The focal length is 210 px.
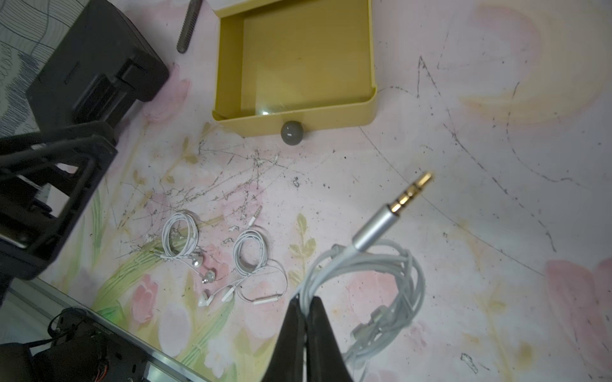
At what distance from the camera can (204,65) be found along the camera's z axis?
14.37 inches

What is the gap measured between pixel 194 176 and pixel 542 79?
0.449 meters

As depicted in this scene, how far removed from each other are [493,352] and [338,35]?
1.239ft

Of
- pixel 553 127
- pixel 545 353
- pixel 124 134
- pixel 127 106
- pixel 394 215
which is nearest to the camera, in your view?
pixel 394 215

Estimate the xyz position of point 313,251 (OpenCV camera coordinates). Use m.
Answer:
(0.013, 0.076, 0.270)

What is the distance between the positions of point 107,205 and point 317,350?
1.584 ft

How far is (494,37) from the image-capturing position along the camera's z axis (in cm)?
24.3

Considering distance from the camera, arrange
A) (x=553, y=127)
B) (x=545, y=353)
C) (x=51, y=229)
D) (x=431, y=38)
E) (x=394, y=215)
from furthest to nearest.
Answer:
(x=431, y=38), (x=553, y=127), (x=545, y=353), (x=51, y=229), (x=394, y=215)

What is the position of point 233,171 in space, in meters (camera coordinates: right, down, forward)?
(-0.104, -0.022, 0.321)

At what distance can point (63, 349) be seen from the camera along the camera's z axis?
31.1 centimetres

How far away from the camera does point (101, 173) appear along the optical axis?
0.155m

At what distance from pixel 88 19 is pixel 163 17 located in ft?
0.384

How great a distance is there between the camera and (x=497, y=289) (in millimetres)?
212

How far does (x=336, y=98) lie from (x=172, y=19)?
0.365 meters

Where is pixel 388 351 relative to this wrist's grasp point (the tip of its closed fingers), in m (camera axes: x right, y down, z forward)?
(0.092, 0.116, 0.136)

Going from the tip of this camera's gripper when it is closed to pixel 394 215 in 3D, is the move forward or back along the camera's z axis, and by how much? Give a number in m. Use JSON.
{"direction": "back", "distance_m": 0.029}

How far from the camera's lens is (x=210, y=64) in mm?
361

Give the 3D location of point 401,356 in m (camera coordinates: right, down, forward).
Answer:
(0.105, 0.168, 0.228)

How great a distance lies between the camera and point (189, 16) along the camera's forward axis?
1.240ft

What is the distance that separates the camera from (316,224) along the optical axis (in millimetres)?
273

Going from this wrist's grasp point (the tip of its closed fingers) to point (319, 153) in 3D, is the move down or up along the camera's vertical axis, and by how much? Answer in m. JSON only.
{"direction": "up", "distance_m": 0.092}

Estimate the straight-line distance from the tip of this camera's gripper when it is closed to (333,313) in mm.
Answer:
185

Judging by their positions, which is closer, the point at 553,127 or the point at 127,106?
the point at 553,127

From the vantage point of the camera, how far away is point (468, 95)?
0.796ft

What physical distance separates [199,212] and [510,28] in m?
0.449

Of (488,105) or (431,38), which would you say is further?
(431,38)

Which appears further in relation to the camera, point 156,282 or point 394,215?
point 156,282
